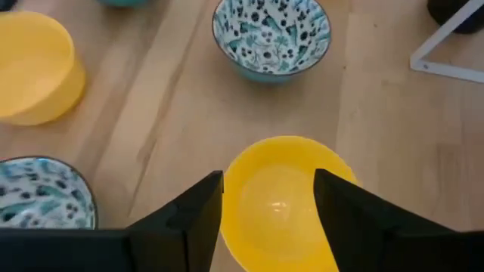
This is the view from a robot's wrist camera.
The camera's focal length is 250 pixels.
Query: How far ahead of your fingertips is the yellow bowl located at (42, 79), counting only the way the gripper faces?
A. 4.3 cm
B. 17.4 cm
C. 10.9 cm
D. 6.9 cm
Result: B.
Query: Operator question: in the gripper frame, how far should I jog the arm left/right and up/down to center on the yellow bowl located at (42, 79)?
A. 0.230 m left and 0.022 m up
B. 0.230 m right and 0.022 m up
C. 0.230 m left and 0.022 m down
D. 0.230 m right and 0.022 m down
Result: A.
